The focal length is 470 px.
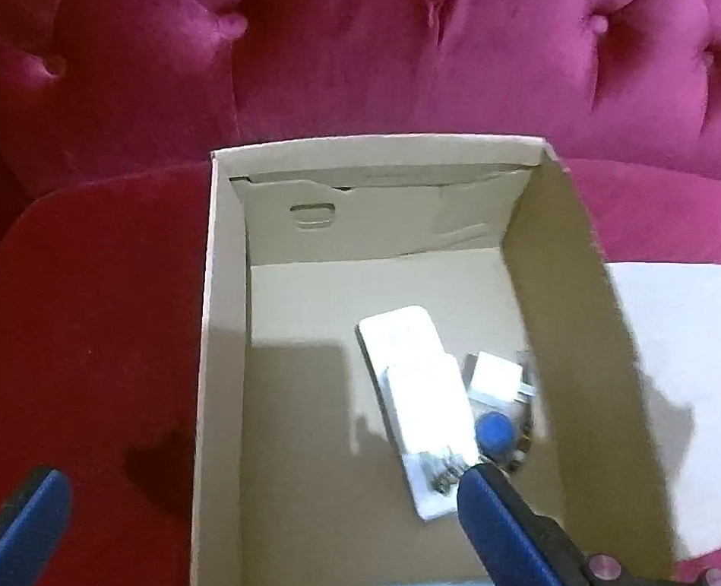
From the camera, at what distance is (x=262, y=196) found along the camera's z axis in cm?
30.0

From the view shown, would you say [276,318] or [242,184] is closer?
[242,184]

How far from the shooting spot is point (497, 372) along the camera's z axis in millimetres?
293

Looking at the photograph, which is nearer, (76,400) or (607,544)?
(607,544)

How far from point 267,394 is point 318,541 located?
10.4 centimetres

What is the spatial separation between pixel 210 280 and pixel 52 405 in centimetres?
19.4

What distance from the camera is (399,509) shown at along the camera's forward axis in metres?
0.269

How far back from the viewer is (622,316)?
0.727ft

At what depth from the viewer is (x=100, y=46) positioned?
34.6cm

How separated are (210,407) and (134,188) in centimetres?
32.5

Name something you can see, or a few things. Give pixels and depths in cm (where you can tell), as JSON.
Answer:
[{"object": "white remote", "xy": [402, 350], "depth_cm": 30.1}, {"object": "open cardboard box", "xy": [219, 418], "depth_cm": 20.3}, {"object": "blue key fob", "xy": [497, 433], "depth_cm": 29.6}, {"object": "small white charger", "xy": [494, 376], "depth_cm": 29.2}, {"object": "beige paper sheet", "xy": [702, 388]}]

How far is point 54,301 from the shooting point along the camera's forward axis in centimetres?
34.5

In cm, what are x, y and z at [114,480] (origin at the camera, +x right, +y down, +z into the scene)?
(-16.2, 12.6, 26.4)

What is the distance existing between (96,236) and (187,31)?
21.3 centimetres

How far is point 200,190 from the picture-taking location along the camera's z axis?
1.388 ft

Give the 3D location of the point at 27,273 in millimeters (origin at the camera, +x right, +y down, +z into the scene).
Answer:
(-312, -25, 364)

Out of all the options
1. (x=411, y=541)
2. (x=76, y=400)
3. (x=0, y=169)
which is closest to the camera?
(x=411, y=541)

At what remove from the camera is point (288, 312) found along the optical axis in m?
0.341
